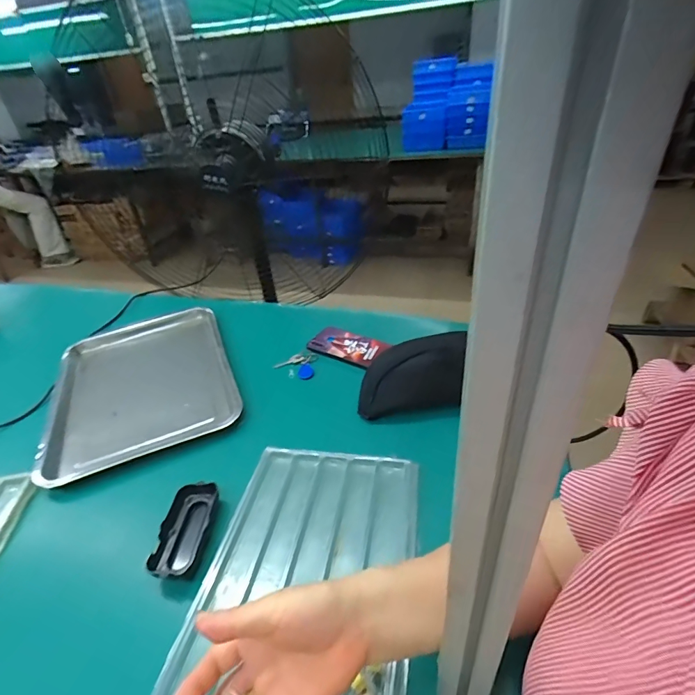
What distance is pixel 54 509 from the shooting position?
20.72 inches

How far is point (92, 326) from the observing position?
1057 mm

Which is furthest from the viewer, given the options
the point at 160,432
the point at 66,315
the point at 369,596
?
the point at 66,315

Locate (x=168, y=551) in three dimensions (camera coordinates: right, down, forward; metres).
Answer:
(-0.199, 0.227, 0.445)

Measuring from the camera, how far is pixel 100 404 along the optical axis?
25.97 inches

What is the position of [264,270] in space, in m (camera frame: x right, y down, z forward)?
(-0.205, -0.190, 0.990)

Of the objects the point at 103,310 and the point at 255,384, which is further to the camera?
the point at 103,310

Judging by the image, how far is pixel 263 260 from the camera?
0.98 m

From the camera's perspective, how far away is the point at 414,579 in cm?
29.3

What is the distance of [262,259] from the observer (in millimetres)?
985

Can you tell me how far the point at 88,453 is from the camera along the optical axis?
58.3cm

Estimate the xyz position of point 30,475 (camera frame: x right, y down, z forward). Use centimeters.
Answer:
(-43.4, 17.5, 54.9)

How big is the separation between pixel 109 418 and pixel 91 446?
2.20 inches

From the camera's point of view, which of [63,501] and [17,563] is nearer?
[17,563]

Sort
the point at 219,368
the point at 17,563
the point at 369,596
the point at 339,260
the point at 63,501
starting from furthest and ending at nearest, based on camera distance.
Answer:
the point at 339,260 > the point at 219,368 > the point at 63,501 > the point at 17,563 > the point at 369,596

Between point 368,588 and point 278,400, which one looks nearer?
point 368,588

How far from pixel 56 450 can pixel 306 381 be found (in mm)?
377

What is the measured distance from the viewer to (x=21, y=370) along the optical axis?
94.0cm

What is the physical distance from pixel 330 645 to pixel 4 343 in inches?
41.47

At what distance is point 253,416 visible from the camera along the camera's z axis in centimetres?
63.6

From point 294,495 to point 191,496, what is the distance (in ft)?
0.42

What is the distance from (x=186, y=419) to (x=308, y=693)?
45.3 centimetres

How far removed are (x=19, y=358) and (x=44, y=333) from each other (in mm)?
81
